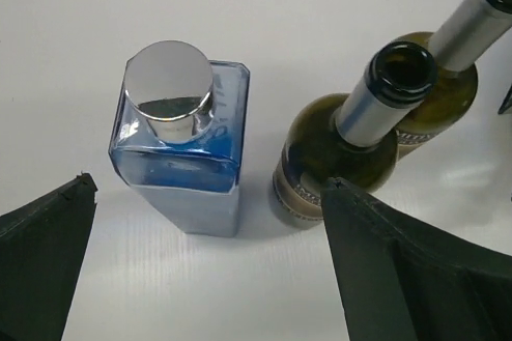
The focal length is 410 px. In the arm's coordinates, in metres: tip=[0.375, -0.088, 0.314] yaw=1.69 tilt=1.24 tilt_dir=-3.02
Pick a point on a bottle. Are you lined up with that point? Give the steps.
Bottle: pixel (179, 122)
Spot straight below the gripper: (221, 253)
Error right in the picture ≈ -0.011 m
Error up in the picture ≈ 0.024 m
Picture right, in the arm's axes = (cos(yaw), sin(yaw)) = (cos(1.69), sin(1.69)) = (-0.119, 0.993)
Picture up, in the arm's axes = (-sin(yaw), cos(yaw)) = (-0.993, -0.119)
Move = error right × picture right + error up × picture up = -0.011 × (-0.119, 0.993) + 0.024 × (-0.993, -0.119) = (-0.023, -0.014) m
Target = tip + move = (0.375, -0.088) + (-0.023, -0.014) = (0.352, -0.102) m
Distance to move = √((-0.023)² + (-0.014)²) = 0.027 m
Lined up (within 0.02 m)? 0.027 ≥ 0.02, so no
